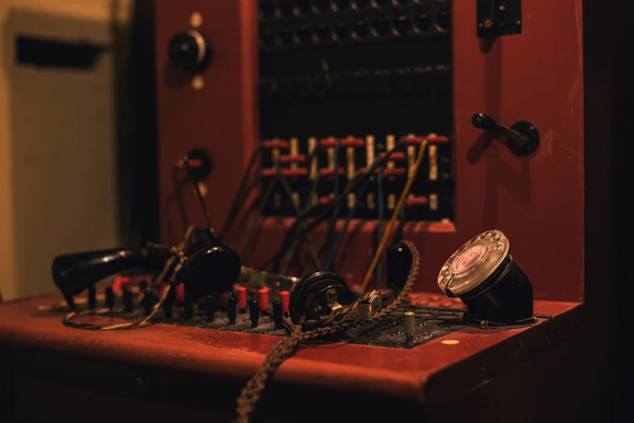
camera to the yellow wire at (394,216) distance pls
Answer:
Approx. 1.38 m
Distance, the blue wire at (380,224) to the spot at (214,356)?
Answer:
Approx. 0.32 m
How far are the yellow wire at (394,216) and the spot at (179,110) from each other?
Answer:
Approx. 0.33 m
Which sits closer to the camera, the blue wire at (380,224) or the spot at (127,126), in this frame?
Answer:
The blue wire at (380,224)
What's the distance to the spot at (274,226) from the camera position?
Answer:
Approx. 1.50 m
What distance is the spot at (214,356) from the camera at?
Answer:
Approx. 1.15 m
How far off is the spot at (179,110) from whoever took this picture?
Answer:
Approx. 1.56 m
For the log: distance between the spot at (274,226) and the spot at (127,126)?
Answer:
Approx. 0.36 m
